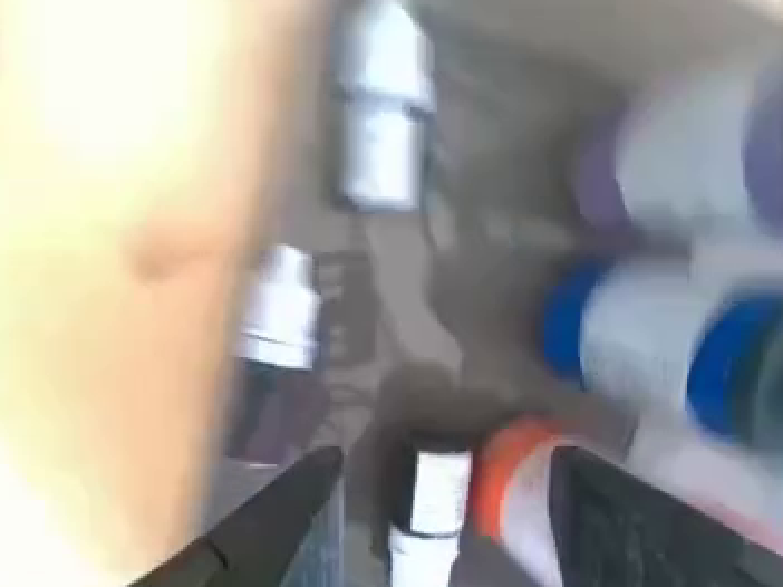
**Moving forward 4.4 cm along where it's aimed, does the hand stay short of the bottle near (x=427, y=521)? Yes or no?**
Yes.

